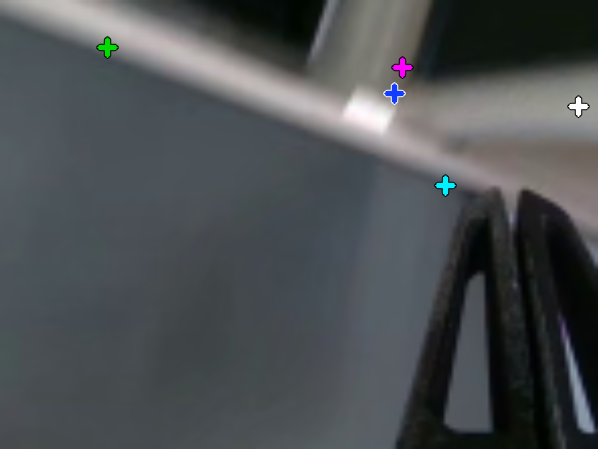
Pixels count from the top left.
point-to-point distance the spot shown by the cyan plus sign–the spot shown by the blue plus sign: 14.1 centimeters
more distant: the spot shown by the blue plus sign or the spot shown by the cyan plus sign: The spot shown by the blue plus sign
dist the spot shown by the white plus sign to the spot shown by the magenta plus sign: 24.7 centimeters
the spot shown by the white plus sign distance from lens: 43.3 centimeters
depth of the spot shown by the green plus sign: 45.5 centimeters
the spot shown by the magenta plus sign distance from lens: 65.6 centimeters
